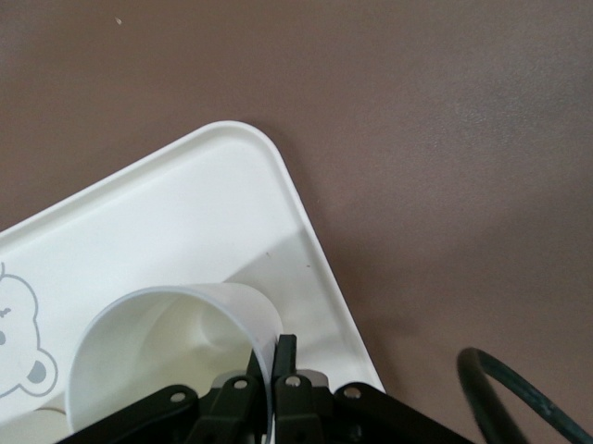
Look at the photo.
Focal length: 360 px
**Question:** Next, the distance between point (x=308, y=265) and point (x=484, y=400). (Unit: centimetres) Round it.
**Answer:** That's roughly 11 centimetres.

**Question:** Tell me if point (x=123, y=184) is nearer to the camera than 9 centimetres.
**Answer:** No.

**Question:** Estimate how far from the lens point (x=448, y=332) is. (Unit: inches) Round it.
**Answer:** It's 8 inches away.

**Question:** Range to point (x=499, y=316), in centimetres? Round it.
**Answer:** It's roughly 19 centimetres from the lens.

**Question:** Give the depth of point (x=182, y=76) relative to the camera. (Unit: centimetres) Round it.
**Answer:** Maybe 21 centimetres.

